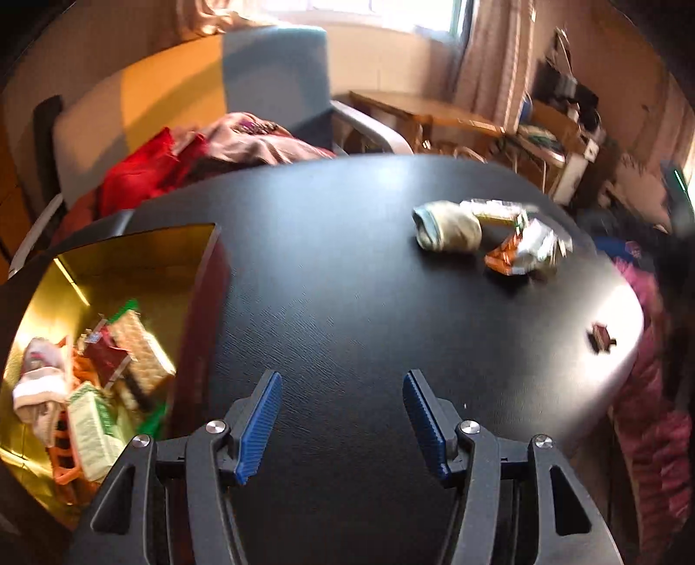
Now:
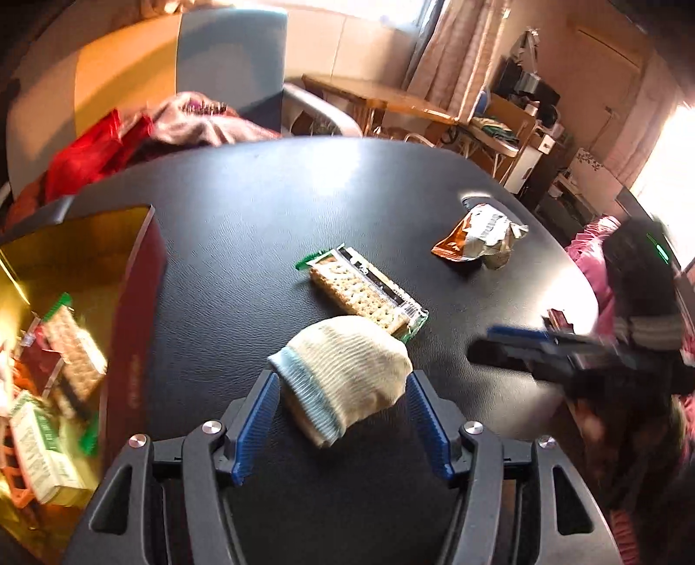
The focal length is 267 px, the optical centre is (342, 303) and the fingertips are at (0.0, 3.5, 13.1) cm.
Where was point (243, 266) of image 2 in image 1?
[304, 280]
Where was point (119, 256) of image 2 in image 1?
[186, 268]
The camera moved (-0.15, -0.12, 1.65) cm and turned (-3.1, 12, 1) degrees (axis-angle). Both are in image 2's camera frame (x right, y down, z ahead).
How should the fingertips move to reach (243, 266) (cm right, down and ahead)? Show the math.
Match in image 1: (304, 280)
Lens distortion: small
Without the rotation = (304, 280) rotated by (3.1, -12, -1) degrees = (243, 265)
Parallax in y = 265 - 266 = -1 px, too small to triangulate
Depth ≈ 22.1 cm
Right of the camera ≈ -8.6 cm
Down from the camera ≈ -3.2 cm
From the fingertips = (right, down, depth) - fingertips = (-8.6, -3.2, 22.1) - (0.0, 3.5, 13.1) = (-8.6, -6.7, 9.0) cm
Is that point where the fingertips would close? no
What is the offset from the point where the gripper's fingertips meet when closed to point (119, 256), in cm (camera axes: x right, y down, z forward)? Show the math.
Match in image 1: (186, 268)
Lens distortion: too large to triangulate
Depth ≈ 18.7 cm
Right of the camera ≈ -21.3 cm
Down from the camera ≈ -4.5 cm
From the fingertips = (right, down, depth) - fingertips = (-21.3, -4.5, 18.7) - (0.0, 3.5, 13.1) = (-21.3, -8.0, 5.6) cm
Is that point where the fingertips would close? no
